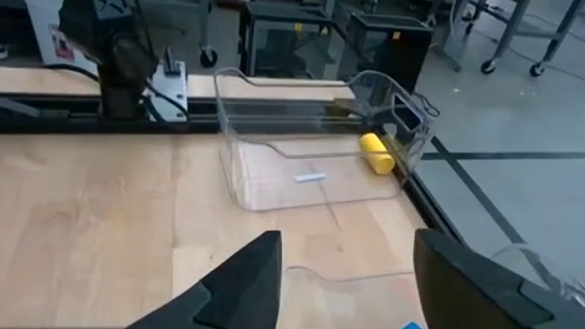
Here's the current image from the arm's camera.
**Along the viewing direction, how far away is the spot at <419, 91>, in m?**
2.999

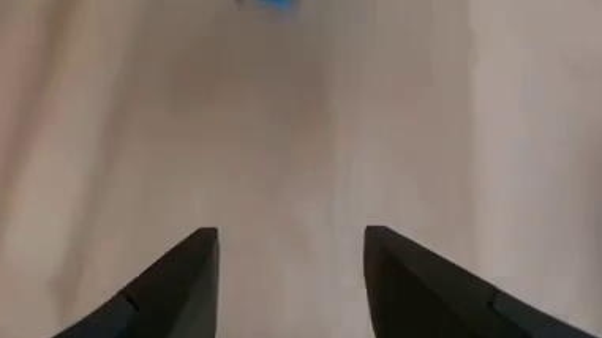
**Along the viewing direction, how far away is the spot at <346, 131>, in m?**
0.272

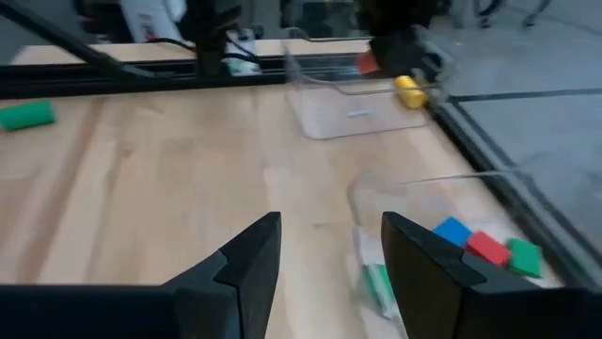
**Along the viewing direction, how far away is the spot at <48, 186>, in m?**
0.373

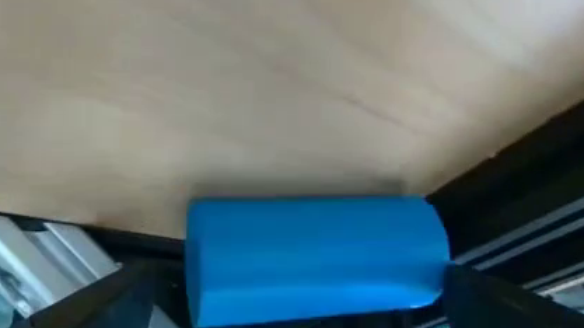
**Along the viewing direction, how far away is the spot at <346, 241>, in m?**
0.107

